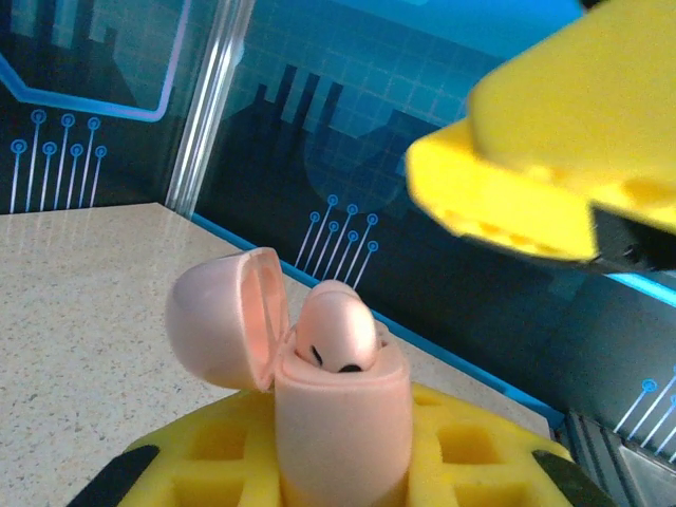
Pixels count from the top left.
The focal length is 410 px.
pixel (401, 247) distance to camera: 645 mm
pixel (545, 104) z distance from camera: 69 mm
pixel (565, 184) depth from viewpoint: 75 mm
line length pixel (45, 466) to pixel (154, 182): 540 mm
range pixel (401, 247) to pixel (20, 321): 481 mm
